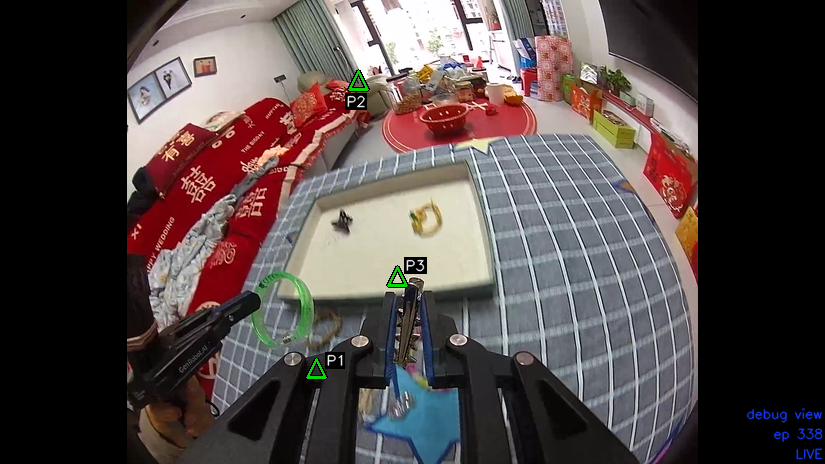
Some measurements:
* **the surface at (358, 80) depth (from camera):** 253.2 centimeters
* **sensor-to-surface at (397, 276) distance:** 26.8 centimeters
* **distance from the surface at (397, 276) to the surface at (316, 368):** 20.6 centimeters
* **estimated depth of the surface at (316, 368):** 6.3 centimeters
